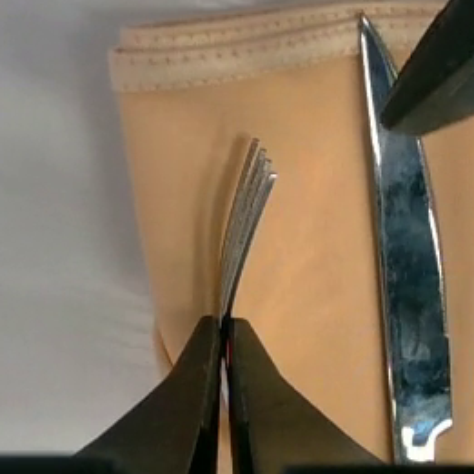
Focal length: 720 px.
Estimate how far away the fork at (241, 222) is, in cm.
16.9
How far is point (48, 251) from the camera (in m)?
0.174
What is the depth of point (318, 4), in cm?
15.9
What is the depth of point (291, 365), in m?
0.177
